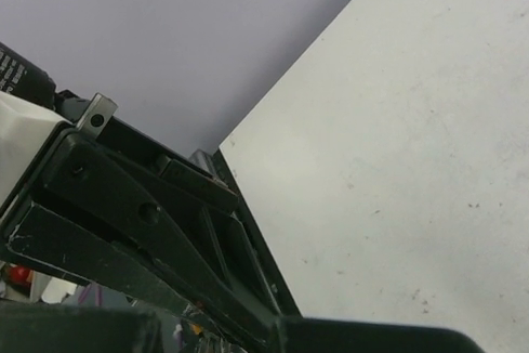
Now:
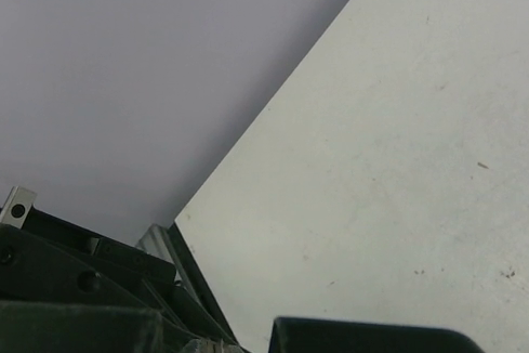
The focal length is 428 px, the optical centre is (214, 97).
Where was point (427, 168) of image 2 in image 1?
[495, 100]
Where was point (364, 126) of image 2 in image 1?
[426, 56]
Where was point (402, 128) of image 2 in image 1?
[470, 58]
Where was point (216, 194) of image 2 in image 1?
[262, 122]
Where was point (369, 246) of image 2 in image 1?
[420, 177]
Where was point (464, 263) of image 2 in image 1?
[526, 199]
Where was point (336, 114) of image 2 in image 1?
[396, 43]
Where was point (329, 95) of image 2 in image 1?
[389, 24]
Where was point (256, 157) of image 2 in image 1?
[305, 87]
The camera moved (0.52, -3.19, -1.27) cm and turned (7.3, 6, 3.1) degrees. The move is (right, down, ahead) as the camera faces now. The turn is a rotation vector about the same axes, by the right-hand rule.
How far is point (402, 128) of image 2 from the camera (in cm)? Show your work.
Match in image 1: (470, 58)
Lens distortion: small
Without the rotation = (470, 58) rotated by (-7.3, -6, -3.1) degrees = (411, 101)
Parallax in y = 101 - 128 = -27 px
Pixels from centre = 101 - 97 = 4 px
Depth = (focal length * move down - pixels from centre * move ahead) / parallax = (428 * (-3.19) - 4 * (-1.27)) / (-27) = (-1365.32 - (-5.08)) / (-27) = -1360.24 / (-27) = 50.4 cm
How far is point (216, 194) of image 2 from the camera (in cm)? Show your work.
Match in image 1: (262, 122)
Lens distortion: small
Without the rotation = (262, 122) rotated by (-7.3, -6, -3.1) degrees = (220, 176)
Parallax in y = 176 - 194 = -18 px
Pixels from centre = 176 - 97 = 79 px
Depth = (focal length * move down - pixels from centre * move ahead) / parallax = (428 * (-3.19) - 79 * (-1.27)) / (-18) = (-1365.32 - (-100.33)) / (-18) = -1264.99 / (-18) = 70.3 cm
